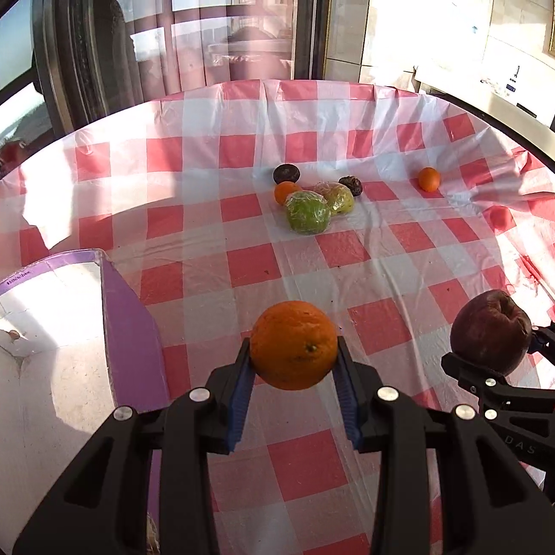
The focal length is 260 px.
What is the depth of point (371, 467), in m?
0.181
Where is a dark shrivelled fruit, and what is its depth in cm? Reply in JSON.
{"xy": [492, 330], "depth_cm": 13.6}
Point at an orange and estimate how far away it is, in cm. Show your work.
Location: (292, 343)
Edges: (249, 345), (337, 345)
Size in pixels = 337 - 249 = 88 px
Actual size ≈ 3.5 cm
Depth = focal length × actual size / size in pixels = 260 × 3.5 / 88 = 10.3 cm
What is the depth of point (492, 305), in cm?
14.5
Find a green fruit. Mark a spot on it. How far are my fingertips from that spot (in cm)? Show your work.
Where the fingertips would meet: pixel (294, 350), depth ≈ 13.1 cm
Green fruit: pixel (309, 212), depth ≈ 31.1 cm
Ahead = object depth - fingertip depth = 31.1 - 13.1 = 18.0 cm
Right of the fingertips ≈ 1.7 cm
Down from the fingertips ≈ -11.8 cm
Total distance = √(ahead² + right² + down²) = √(18.0² + 1.7² + (-11.8)²) = 21.6 cm
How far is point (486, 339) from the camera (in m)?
0.137
